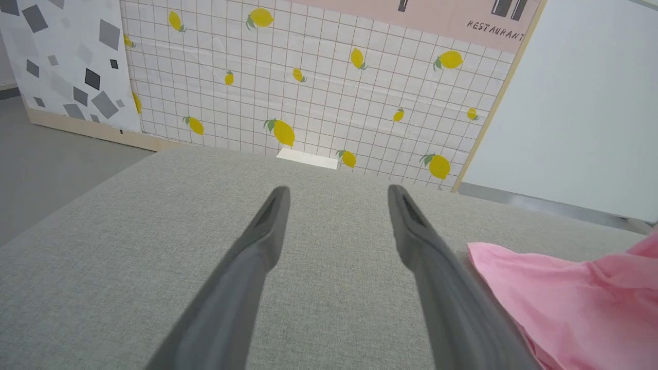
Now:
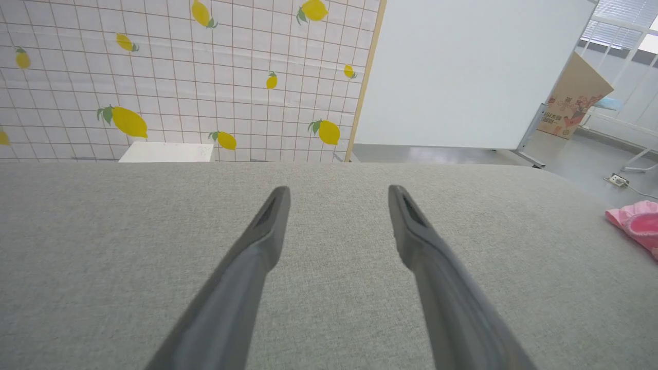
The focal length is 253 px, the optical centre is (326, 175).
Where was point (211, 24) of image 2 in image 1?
[362, 67]
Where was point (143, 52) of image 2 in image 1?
[308, 83]
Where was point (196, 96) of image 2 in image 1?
[335, 120]
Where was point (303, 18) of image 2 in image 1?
[439, 66]
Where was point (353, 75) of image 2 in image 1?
[476, 117]
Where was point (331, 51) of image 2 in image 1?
[458, 95]
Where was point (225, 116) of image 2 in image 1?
[353, 139]
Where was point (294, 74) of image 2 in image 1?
[420, 111]
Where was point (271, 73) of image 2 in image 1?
[400, 108]
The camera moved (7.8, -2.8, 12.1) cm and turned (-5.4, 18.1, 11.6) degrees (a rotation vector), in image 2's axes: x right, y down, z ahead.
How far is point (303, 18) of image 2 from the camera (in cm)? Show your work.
Match in image 1: (439, 66)
Lens distortion: small
With the camera's turn undone = (439, 66) rotated by (5.4, -18.1, -11.6) degrees = (331, 33)
Shift in x = 331 − 303 = 28 px
Pixels from centre = 331 − 326 = 5 px
Depth = (focal length × move right − pixels from centre × move ahead) / shift = (253 × 7.8 − 5 × 12.1) / 28 = (1973.4 − 60.5) / 28 = 1912.9 / 28 = 68.3 cm
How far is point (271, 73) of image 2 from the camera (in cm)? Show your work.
Match in image 1: (400, 108)
Lens distortion: small
With the camera's turn undone = (400, 108) rotated by (5.4, -18.1, -11.6) degrees = (302, 79)
Shift in x = 302 − 271 = 31 px
Pixels from centre = 302 − 326 = -24 px
Depth = (focal length × move right − pixels from centre × move ahead) / shift = (253 × 7.8 − (-24) × 12.1) / 31 = (1973.4 − (-290.4)) / 31 = 2263.8 / 31 = 73.0 cm
